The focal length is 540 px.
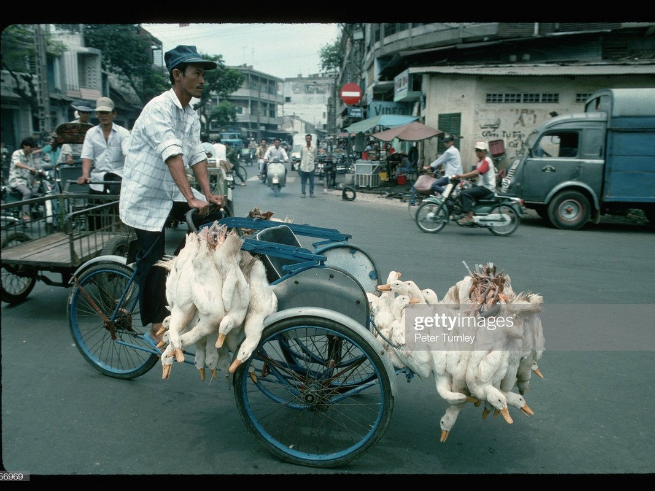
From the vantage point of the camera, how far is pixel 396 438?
273 centimetres

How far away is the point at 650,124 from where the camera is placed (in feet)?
31.8

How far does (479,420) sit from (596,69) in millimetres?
14704

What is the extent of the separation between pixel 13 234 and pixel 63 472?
3.26 m

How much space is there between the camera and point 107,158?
5.64 meters

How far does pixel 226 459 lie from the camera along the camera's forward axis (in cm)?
251

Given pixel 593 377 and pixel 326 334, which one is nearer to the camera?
pixel 326 334

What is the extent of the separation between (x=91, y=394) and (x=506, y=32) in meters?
17.7

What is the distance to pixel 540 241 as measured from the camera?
8.92 meters

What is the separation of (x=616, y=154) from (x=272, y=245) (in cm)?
934

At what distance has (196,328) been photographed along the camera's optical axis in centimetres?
236

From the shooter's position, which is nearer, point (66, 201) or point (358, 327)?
point (358, 327)

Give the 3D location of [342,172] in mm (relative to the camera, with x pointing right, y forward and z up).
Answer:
(519, 19090, 2555)

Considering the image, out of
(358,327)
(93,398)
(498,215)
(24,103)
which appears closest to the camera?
(358,327)

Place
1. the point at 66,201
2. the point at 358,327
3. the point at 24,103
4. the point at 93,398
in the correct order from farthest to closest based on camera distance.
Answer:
1. the point at 24,103
2. the point at 66,201
3. the point at 93,398
4. the point at 358,327

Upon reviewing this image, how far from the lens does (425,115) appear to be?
56.3ft

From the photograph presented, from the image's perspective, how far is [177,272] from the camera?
2.48m

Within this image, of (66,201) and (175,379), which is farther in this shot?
(66,201)

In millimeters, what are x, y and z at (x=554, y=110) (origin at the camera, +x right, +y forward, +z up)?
(6533, 15617, 3886)

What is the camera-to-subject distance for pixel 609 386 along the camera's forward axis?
3405mm

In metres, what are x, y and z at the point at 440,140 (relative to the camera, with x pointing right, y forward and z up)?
(3.47, 16.69, 3.24)

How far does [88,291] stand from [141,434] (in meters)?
1.15

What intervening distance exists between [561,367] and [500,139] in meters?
13.4
